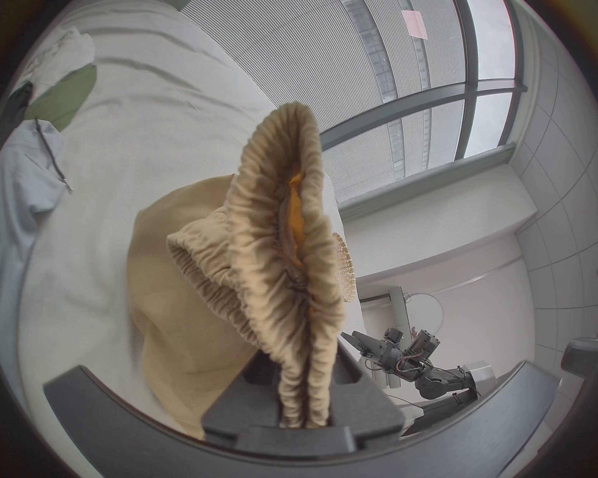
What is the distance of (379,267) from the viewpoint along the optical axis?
1.760 meters

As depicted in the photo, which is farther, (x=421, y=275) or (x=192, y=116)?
(x=421, y=275)

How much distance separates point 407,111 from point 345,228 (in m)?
1.444

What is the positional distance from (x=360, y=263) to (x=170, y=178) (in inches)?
77.28

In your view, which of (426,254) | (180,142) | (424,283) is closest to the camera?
(180,142)

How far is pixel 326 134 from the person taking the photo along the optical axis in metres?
1.178

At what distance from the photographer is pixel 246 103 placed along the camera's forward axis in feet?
1.577

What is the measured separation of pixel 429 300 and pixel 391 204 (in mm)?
1542

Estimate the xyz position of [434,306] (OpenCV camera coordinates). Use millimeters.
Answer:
(1988, 983, 1835)

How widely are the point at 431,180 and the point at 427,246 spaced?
2.460 ft

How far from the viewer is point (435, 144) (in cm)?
118.0

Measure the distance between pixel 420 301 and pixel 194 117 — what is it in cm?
290.0

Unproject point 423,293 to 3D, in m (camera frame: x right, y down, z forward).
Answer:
(1.814, 0.786, 1.925)

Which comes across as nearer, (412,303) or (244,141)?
(244,141)

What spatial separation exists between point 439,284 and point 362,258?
1302 millimetres

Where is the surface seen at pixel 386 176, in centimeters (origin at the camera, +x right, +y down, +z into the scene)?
(95.6, -69.9, 158.1)

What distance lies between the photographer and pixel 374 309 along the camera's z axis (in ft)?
7.263

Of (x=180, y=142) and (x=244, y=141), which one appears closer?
(x=180, y=142)

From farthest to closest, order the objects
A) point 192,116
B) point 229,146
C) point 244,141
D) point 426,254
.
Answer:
point 426,254 → point 244,141 → point 229,146 → point 192,116

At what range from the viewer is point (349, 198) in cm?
185.2

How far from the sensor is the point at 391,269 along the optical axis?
1.701 meters

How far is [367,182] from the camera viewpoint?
64.71 inches

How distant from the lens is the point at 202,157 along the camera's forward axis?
26.9 centimetres
